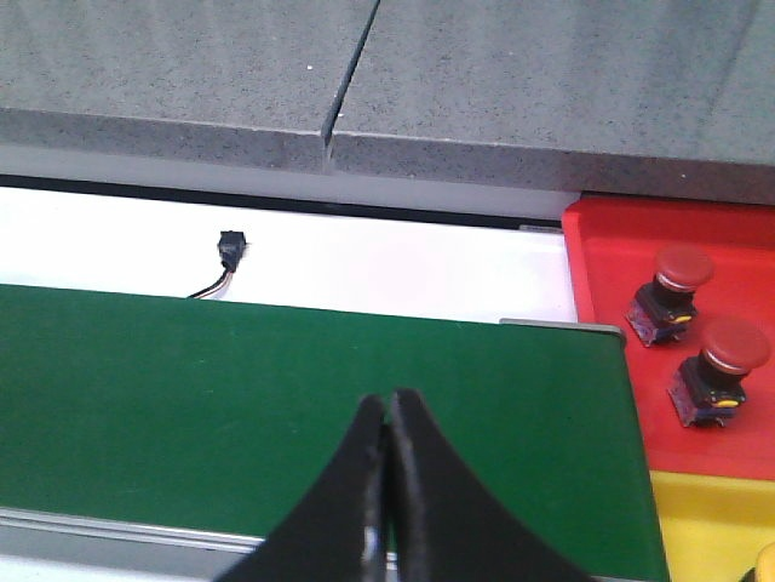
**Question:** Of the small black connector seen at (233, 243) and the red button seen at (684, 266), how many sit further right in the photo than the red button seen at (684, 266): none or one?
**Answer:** none

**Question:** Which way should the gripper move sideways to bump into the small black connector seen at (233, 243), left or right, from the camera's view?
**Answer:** left

